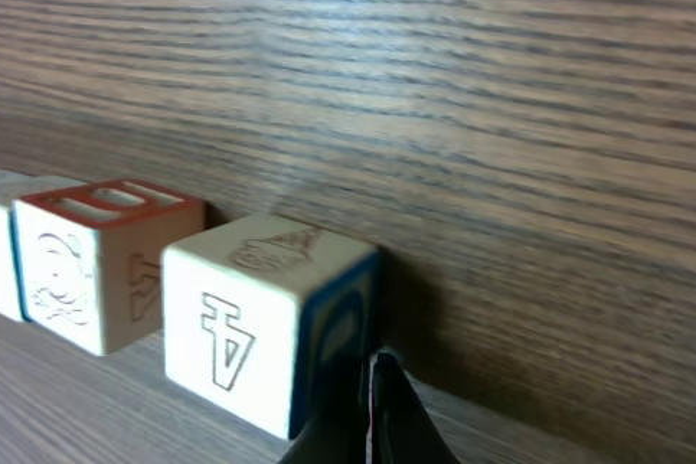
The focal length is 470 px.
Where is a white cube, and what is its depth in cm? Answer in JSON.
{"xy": [267, 277], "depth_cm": 7.8}
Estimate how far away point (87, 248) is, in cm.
9.5
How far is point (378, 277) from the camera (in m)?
0.099
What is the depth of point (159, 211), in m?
0.107
